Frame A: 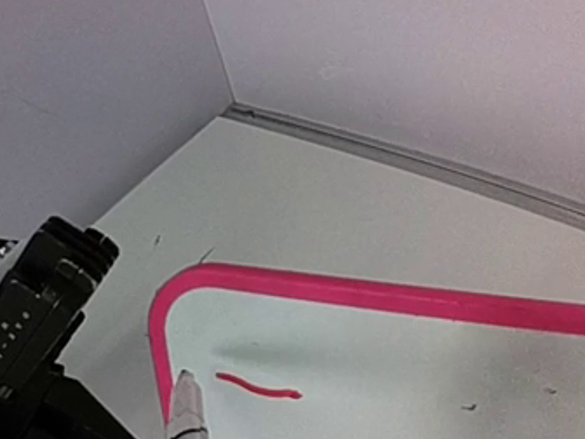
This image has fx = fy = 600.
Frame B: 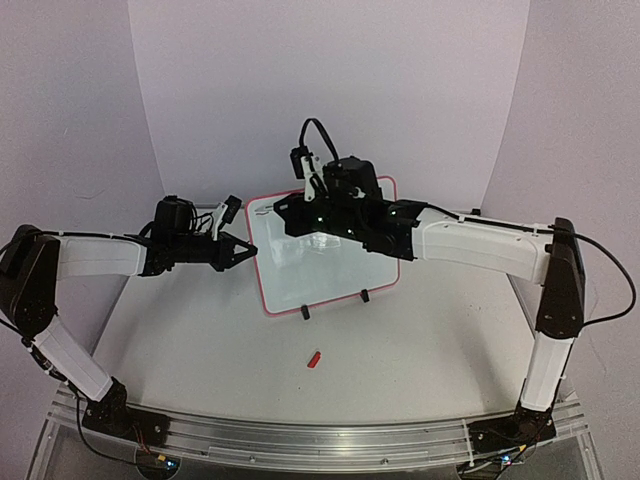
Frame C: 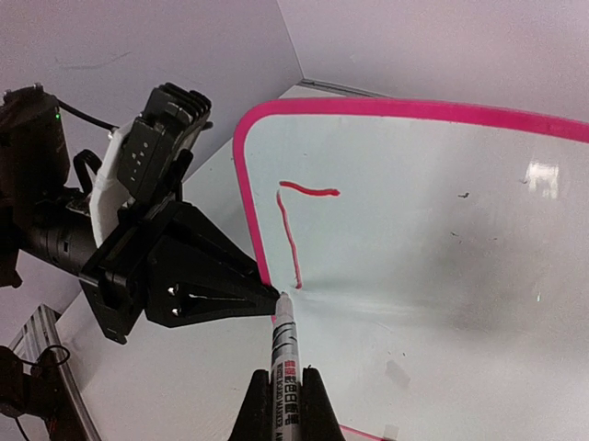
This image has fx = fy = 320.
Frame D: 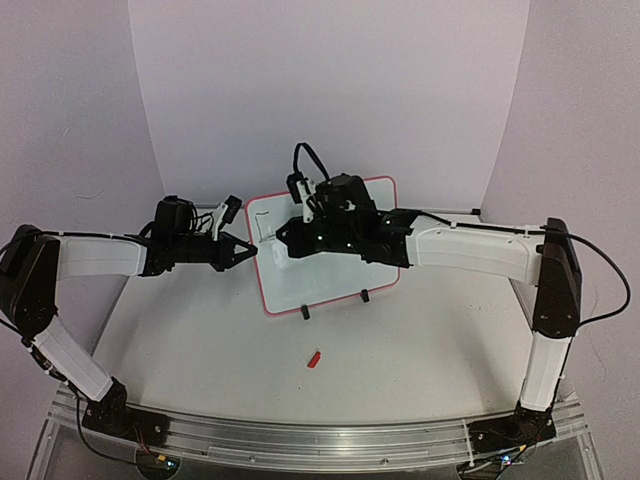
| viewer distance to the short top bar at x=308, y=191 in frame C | 13.5 centimeters |
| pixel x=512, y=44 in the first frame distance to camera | 48.9 centimeters |
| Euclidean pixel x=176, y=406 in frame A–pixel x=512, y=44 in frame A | 45.7 centimeters |
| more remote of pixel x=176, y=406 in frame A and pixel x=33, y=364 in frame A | Pixel x=33, y=364 in frame A |
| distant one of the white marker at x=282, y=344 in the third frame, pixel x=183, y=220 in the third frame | Pixel x=183, y=220 in the third frame |
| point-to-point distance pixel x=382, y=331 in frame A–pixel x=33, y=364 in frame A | 10.2 centimeters |
